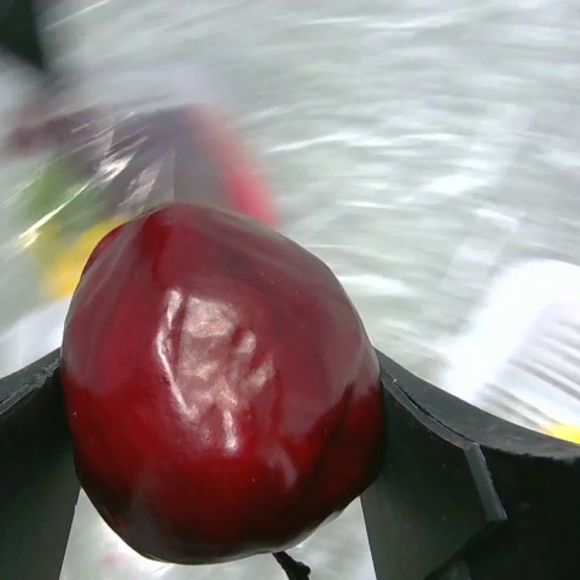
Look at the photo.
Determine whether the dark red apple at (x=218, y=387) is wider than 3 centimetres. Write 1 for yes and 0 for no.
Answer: 1
